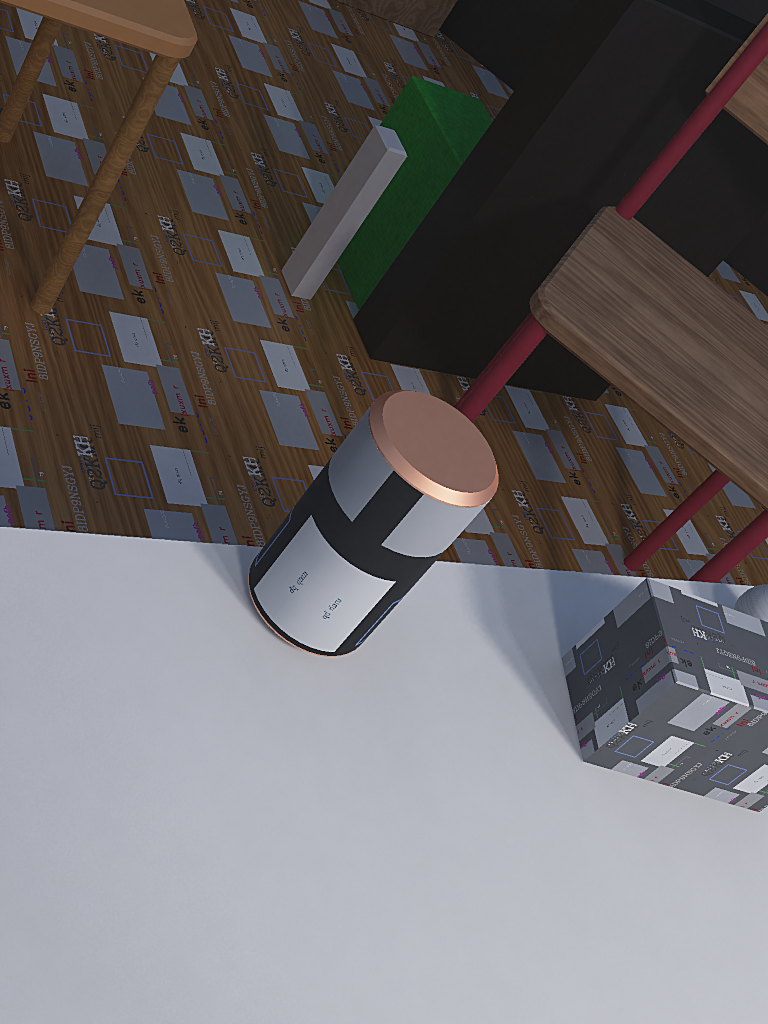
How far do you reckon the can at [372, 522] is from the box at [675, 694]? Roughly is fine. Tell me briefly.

Around 18 cm, point to point.

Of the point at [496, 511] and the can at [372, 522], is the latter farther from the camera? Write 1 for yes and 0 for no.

0

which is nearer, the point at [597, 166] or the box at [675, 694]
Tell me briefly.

The box at [675, 694], it seems.

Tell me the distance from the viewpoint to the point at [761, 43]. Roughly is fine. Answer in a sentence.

The depth is 179 cm.

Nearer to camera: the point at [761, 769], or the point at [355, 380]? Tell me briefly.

Looks like the point at [761, 769].

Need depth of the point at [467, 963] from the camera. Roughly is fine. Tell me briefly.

Somewhere near 57 cm.

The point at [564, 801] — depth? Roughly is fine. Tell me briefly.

Depth: 67 cm.

